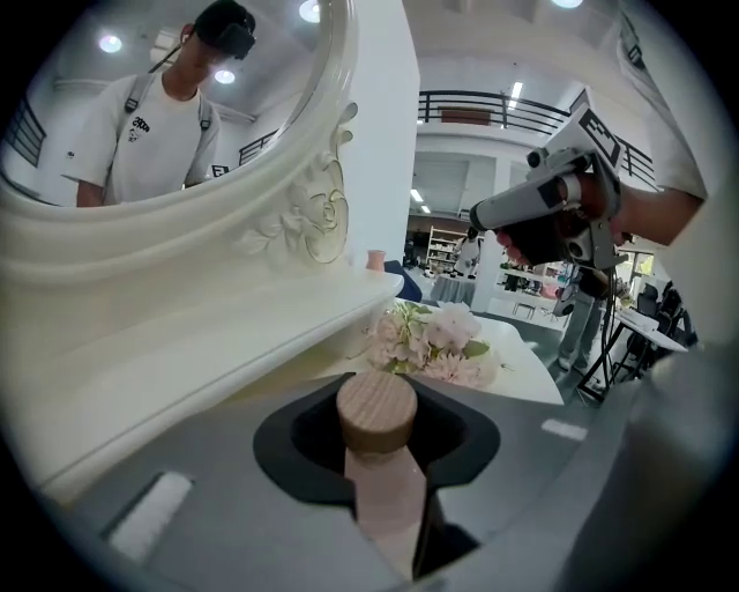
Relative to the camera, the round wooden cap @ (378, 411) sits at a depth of 63 mm.
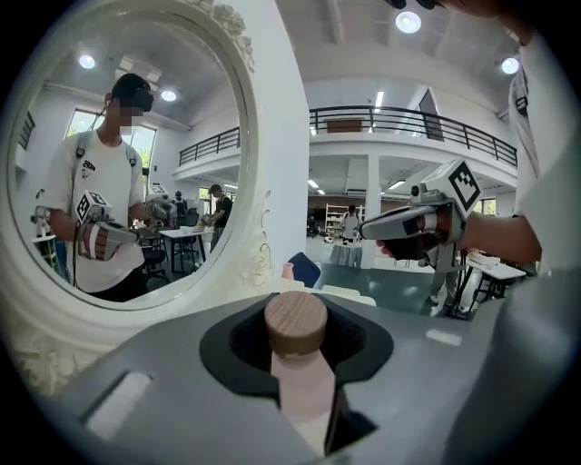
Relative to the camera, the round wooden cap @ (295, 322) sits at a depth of 70 mm.
